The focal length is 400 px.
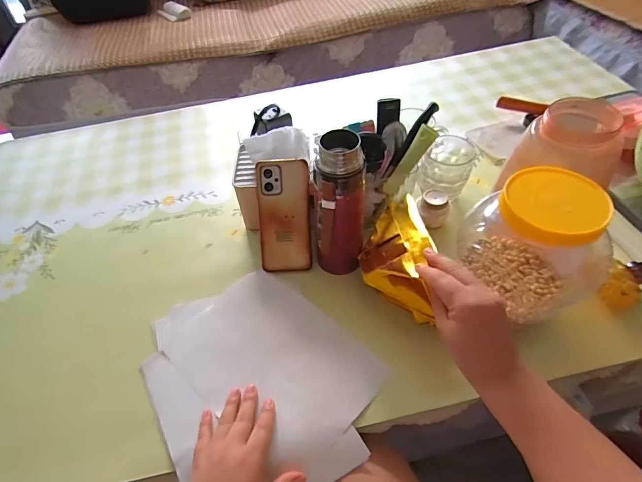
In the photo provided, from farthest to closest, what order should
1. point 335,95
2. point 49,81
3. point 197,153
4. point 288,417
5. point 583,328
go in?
point 49,81, point 335,95, point 197,153, point 583,328, point 288,417

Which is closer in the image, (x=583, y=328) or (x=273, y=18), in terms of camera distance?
(x=583, y=328)

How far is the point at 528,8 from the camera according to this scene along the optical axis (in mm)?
1426

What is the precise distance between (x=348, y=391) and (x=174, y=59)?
1.184 meters

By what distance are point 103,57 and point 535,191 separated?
4.469 ft

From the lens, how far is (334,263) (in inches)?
23.03

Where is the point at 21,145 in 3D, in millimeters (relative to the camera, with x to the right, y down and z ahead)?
(-697, -221, 866)

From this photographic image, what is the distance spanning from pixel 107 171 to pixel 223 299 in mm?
438

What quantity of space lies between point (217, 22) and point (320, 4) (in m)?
0.376

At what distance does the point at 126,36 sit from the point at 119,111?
296 mm

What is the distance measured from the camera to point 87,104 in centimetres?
123.5

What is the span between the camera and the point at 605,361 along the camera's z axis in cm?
51.0

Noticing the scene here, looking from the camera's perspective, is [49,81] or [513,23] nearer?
[49,81]

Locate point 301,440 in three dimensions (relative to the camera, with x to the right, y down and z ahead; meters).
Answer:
(-0.023, 0.224, 0.442)

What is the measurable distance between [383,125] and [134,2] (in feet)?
4.509

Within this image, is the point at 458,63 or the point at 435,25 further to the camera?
the point at 435,25

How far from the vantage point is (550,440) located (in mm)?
356

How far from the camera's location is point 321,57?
4.450ft

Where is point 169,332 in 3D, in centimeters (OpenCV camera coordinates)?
(-20.7, 12.4, 52.4)

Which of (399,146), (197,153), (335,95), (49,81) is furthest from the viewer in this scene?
(49,81)

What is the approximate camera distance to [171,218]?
68.1 cm

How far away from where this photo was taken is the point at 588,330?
1.705ft

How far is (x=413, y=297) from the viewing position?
0.526 metres
